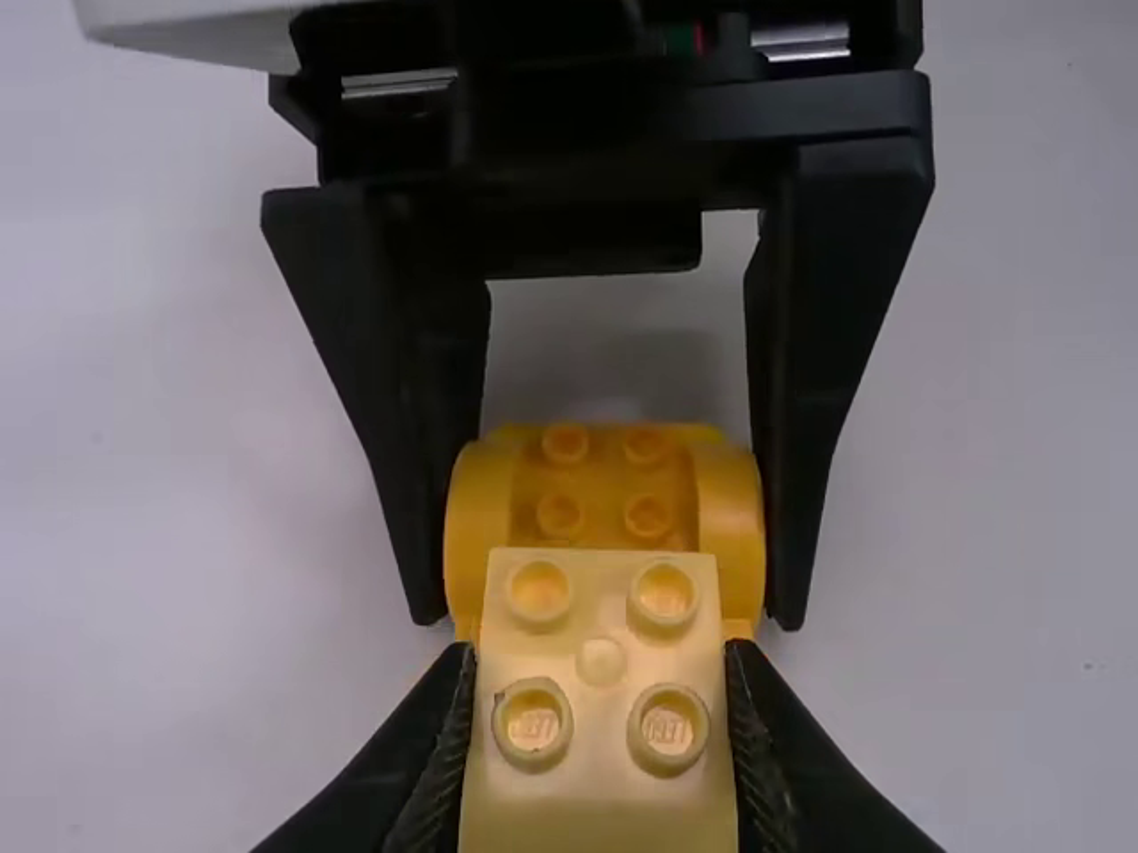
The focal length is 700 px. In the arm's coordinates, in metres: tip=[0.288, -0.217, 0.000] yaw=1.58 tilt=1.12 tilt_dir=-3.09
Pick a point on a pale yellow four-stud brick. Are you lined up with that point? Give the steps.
Pale yellow four-stud brick: at (600, 663)
Spot straight below the gripper: (587, 685)
Offset right in the image ~ 0.002 m
Offset up in the image ~ 0.001 m
Image right, in the arm's axes = (cos(yaw), sin(yaw)) = (cos(1.58), sin(1.58)) = (-0.009, 1.000)
Image up, in the arm's axes = (-sin(yaw), cos(yaw)) = (-1.000, -0.009)
Move = offset right * image right + offset up * image up = 0.002 * (-0.009, 1.000) + 0.001 * (-1.000, -0.009) = (-0.001, 0.002) m
Target = tip + move = (0.288, -0.217) + (-0.001, 0.002) = (0.287, -0.215) m
Distance to move = sqrt((-0.001)**2 + 0.002**2) = 0.002 m
Lined up (within 0.02 m)? 0.002 < 0.02, so yes
